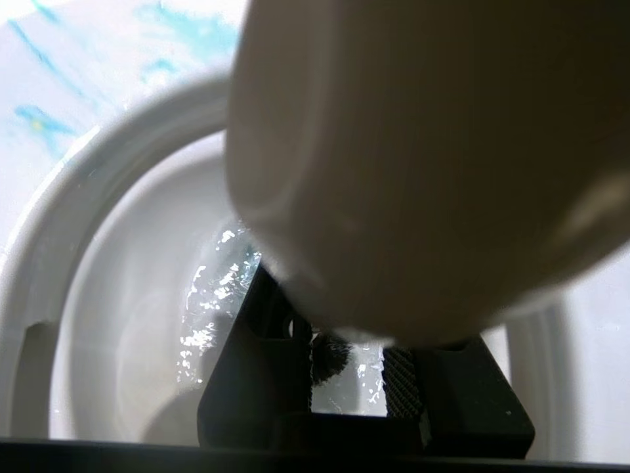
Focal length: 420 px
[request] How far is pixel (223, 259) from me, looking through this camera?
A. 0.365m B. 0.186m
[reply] A
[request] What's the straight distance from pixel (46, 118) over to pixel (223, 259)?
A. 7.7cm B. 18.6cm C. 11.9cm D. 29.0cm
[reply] B
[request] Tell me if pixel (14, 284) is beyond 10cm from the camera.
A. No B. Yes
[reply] B
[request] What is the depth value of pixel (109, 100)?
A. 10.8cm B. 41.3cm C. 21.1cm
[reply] C
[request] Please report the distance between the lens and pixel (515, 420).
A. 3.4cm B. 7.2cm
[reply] B
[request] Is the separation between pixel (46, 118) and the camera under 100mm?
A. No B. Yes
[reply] A
